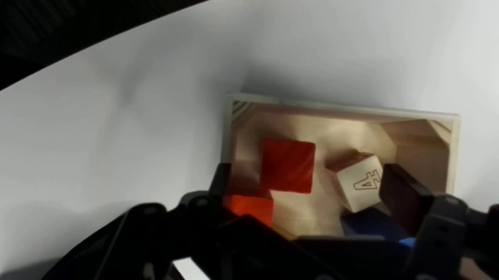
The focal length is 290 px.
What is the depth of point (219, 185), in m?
0.13
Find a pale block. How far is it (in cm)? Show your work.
Pixel: (356, 172)
Opposite edges: (349, 156), (370, 206)
Apparent span = sqrt((370 - 349)**2 + (206 - 156)**2) = 54 px
Actual span ~ 3.8 cm
Distance from the camera = focal length * actual span / apparent span = 290 * 3.8 / 54 = 20.4 cm
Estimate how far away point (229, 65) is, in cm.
22.1
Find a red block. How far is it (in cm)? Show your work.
Pixel: (288, 154)
Opposite edges: (262, 164), (313, 168)
Apparent span = sqrt((313 - 262)**2 + (168 - 164)**2) = 51 px
Actual span ~ 3.2 cm
Distance from the camera = focal length * actual span / apparent span = 290 * 3.2 / 51 = 18.2 cm
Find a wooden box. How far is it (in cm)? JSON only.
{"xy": [409, 137], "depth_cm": 19.5}
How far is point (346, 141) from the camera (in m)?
0.22
